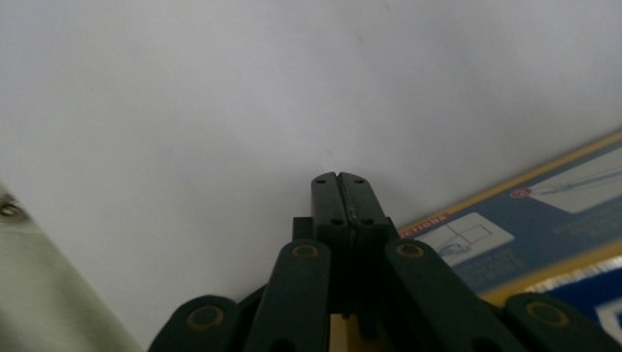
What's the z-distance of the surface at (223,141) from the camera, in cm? 12.3 centimetres
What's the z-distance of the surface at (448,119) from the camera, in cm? 12.0 centimetres
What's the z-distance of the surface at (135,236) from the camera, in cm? 13.1 centimetres
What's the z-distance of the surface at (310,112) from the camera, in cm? 12.0 centimetres
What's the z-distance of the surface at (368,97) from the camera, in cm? 11.9 centimetres
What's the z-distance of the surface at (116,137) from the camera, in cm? 12.3 centimetres
